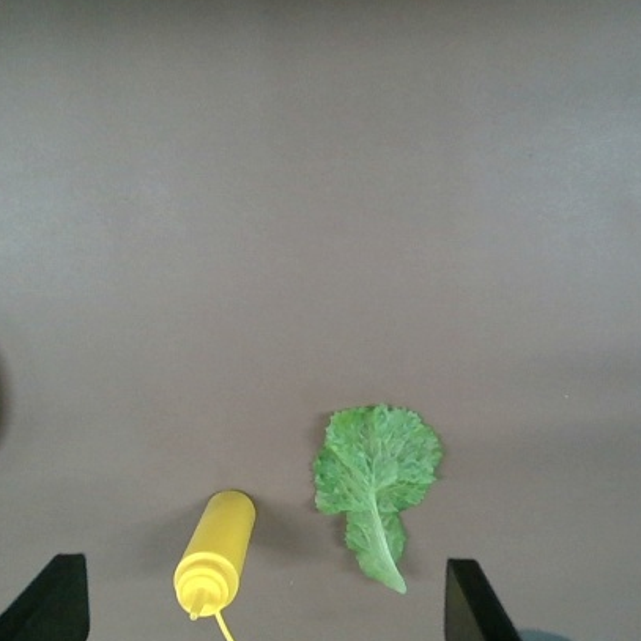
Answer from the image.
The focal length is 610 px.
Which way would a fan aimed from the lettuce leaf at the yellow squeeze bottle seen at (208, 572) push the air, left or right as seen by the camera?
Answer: Left
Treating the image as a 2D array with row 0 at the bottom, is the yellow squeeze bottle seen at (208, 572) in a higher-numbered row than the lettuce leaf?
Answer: No
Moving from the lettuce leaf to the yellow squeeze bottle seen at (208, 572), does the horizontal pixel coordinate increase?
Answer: No
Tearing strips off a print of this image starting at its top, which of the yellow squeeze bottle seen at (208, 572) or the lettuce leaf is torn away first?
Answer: The lettuce leaf
